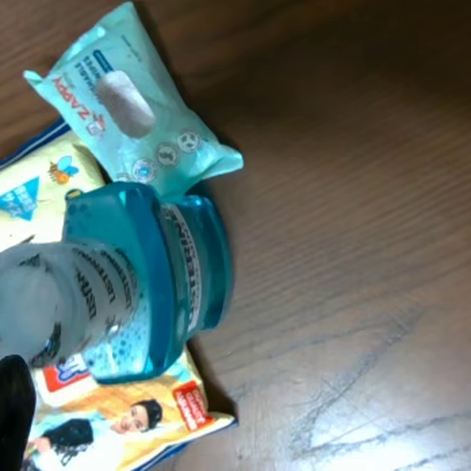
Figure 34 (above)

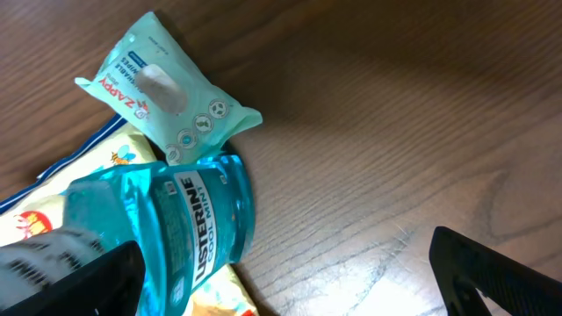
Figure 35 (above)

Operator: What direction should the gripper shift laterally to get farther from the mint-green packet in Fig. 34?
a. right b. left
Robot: a
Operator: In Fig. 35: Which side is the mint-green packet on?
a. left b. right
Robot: a
